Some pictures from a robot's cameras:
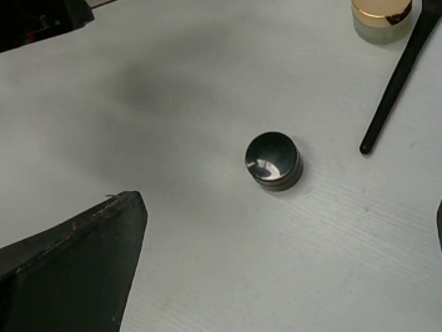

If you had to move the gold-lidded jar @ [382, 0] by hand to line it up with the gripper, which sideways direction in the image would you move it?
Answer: left
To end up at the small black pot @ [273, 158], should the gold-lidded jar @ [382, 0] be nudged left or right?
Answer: left
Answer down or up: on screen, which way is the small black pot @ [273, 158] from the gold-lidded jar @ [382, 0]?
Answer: down
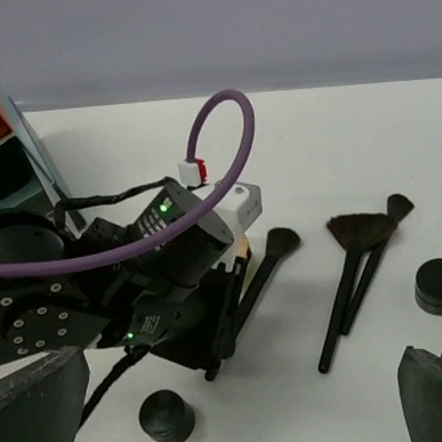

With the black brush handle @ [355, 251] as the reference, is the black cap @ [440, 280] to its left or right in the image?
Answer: right
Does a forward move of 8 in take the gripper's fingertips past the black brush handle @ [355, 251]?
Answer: No.
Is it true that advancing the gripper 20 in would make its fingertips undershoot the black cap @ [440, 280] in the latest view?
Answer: No.
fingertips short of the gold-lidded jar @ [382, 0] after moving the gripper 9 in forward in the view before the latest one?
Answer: Yes.
